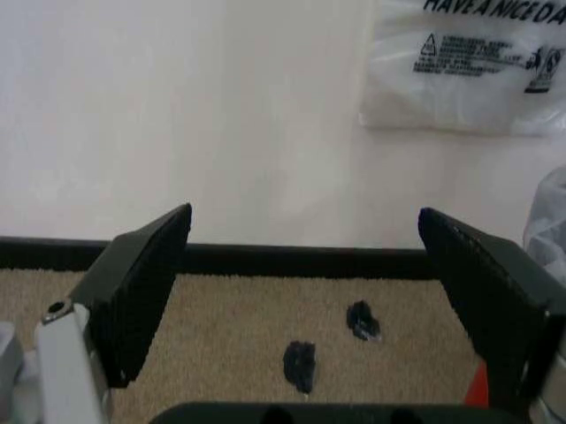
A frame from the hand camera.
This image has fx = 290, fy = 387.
closer one (the surface at (493,244), the surface at (210,71)) ... The surface at (493,244).
camera proximity the surface at (100,240) vs the surface at (44,136) ... The surface at (44,136).
farther from viewpoint the surface at (118,47) vs the surface at (259,359) ... The surface at (259,359).
the surface at (195,370) camera depth ... 39 cm.
